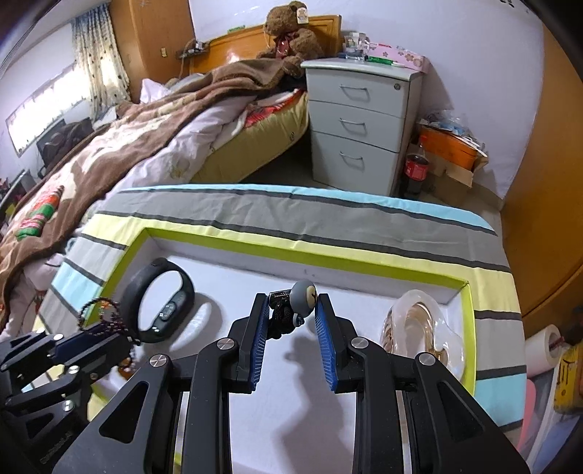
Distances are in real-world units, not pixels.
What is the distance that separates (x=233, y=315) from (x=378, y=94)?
0.776 metres

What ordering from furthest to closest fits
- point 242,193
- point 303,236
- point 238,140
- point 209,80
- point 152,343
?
point 209,80 > point 238,140 > point 242,193 > point 303,236 > point 152,343

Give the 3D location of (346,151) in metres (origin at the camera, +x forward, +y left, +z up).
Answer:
(0.839, -0.230, 0.382)

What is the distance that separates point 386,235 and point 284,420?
0.556 ft

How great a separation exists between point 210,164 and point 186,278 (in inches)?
21.83

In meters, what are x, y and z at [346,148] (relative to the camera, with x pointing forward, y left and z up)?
(0.831, -0.227, 0.388)

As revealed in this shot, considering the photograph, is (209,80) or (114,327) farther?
(209,80)

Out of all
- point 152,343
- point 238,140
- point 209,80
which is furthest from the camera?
point 209,80

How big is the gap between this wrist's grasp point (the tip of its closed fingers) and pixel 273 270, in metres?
0.045

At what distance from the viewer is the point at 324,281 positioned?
161mm

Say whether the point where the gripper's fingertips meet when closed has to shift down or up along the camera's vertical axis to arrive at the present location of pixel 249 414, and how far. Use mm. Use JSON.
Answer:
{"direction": "down", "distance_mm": 71}

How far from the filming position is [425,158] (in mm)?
764

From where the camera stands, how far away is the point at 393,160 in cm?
74.1

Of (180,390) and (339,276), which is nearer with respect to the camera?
(180,390)

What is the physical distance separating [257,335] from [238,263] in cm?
9.6

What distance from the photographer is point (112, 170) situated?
46.8 cm

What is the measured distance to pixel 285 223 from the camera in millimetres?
211

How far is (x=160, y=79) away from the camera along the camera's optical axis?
4.234 ft

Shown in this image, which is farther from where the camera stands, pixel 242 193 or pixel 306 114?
pixel 306 114

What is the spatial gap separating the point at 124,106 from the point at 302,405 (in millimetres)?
2447

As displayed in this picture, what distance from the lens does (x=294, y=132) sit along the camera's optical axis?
81.5 centimetres

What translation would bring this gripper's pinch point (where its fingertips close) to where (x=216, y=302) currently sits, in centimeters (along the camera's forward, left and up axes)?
(3.4, 5.8, -0.8)

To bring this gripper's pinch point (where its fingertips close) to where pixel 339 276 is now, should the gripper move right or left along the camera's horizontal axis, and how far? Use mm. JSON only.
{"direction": "right", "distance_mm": 33}

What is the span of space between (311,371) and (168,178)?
1.763 ft

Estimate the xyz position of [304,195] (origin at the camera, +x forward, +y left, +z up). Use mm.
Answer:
(232, -15, 52)

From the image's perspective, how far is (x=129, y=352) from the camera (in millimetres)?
104

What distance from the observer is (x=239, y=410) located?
11.2 centimetres
